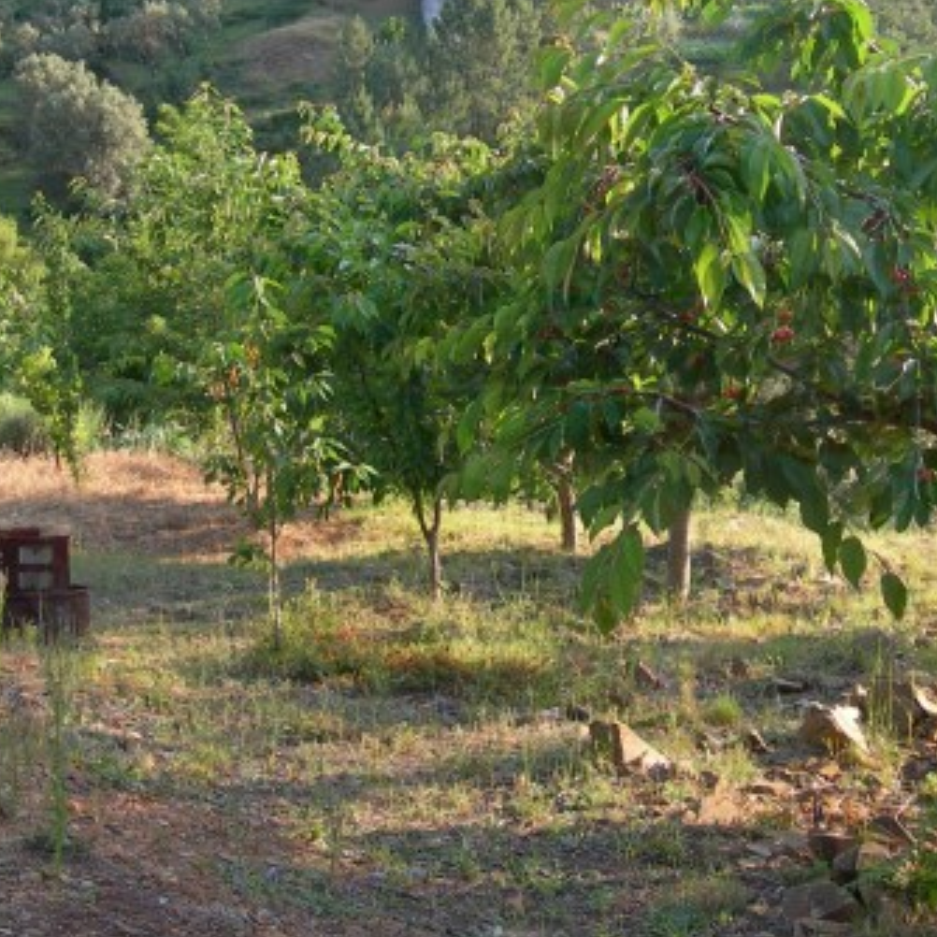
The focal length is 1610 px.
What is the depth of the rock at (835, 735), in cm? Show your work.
Opposite edges: (800, 734), (866, 734)
Real span ≈ 28.1 cm
Apparent span = 866 − 800 = 66 px
Depth = focal length × real span ÷ apparent span = 1610 × 28.1 ÷ 66 = 685.5 cm
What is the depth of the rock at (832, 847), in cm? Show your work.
Opposite edges: (807, 835), (858, 848)
Real span ≈ 18.2 cm
Apparent span = √((858 − 807)² + (848 − 835)²) = 53 px
Depth = focal length × real span ÷ apparent span = 1610 × 18.2 ÷ 53 = 552.9 cm
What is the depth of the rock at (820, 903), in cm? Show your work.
Opposite edges: (781, 902), (859, 905)
Real span ≈ 25.1 cm
Apparent span = √((859 − 781)² + (905 − 902)²) = 78 px
Depth = focal length × real span ÷ apparent span = 1610 × 25.1 ÷ 78 = 518.1 cm
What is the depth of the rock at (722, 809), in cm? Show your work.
Opposite edges: (694, 812), (745, 812)
Real span ≈ 19.4 cm
Apparent span = 745 − 694 = 51 px
Depth = focal length × real span ÷ apparent span = 1610 × 19.4 ÷ 51 = 612.4 cm
